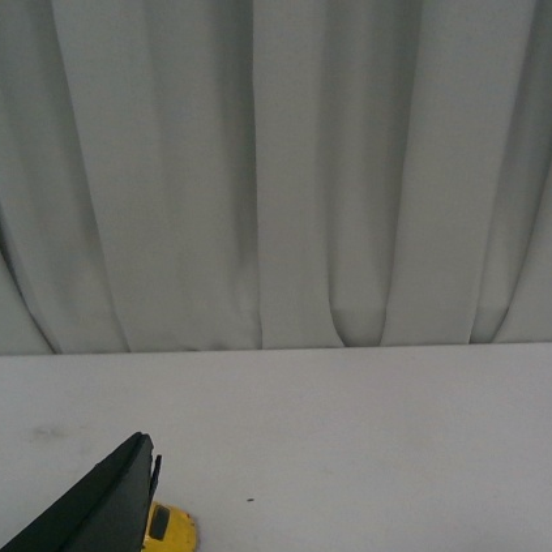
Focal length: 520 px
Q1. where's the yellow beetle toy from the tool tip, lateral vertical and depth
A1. Left 9.1 cm; down 21.4 cm; forward 13.7 cm

